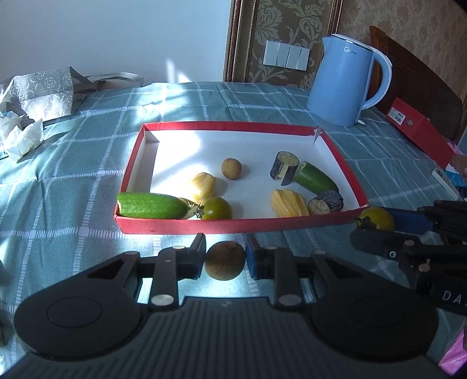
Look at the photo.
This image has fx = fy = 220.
Which is smaller in real life, the green tomato near (x=214, y=208) or the blue kettle? Return JSON. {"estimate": "green tomato"}
In comparison with the cucumber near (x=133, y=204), is the green tomato near (x=214, y=208) positioned left or right in the photo? Return JSON. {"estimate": "right"}
Seen in the photo, is the blue kettle positioned left or right of the green tomato near (x=214, y=208)? Return JSON. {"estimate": "right"}
which way does the brown round fruit near (x=224, y=262) need to move to get to the cucumber? left or right? Return JSON. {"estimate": "left"}
The cucumber is staying where it is; to get the blue kettle there, must it go farther from the camera or closer to it? Return JSON. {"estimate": "closer"}
In the image, to move the green tomato near (x=214, y=208) to the blue kettle, is the direction down or up? Return JSON. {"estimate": "up"}
How does the brown round fruit near (x=224, y=262) compare with the cucumber in distance from the camera? Answer farther or closer. Return JSON. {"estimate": "closer"}
